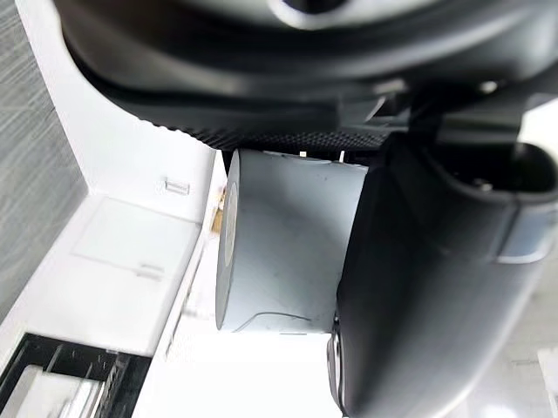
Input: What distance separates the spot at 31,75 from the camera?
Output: 104.3 centimetres
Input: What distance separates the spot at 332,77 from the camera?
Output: 4.5 centimetres
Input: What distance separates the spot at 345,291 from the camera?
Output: 6.9 centimetres
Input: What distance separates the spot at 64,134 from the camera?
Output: 132.8 centimetres
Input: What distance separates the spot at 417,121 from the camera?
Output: 4.9 centimetres
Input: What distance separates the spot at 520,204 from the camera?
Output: 3.6 centimetres
